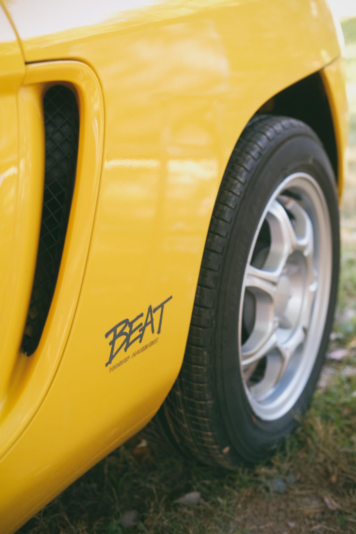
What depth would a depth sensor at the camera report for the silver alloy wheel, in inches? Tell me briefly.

Estimated at 47.3 in.

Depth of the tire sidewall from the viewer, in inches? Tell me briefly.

Somewhere near 38.8 in.

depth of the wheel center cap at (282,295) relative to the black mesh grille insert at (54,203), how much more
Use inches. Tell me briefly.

The wheel center cap at (282,295) sits 14.6 in further back.

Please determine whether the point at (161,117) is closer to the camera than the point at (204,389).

yes

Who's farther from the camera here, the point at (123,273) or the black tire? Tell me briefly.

the black tire

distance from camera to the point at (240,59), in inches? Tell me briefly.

The point at (240,59) sits about 36.8 in away.

